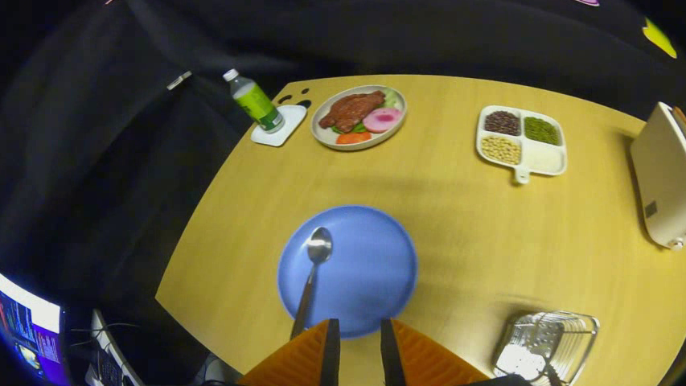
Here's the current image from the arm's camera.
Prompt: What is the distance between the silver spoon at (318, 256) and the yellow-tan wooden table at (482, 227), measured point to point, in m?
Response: It comes to 0.246 m.

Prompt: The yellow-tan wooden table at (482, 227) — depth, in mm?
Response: 330 mm, roughly.

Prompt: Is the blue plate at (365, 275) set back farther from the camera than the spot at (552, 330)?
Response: yes

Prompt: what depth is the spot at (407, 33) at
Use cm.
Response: Its depth is about 51.3 cm.

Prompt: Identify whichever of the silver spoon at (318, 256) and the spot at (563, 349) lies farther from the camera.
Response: It's the silver spoon at (318, 256).

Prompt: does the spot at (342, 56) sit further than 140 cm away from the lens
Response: no

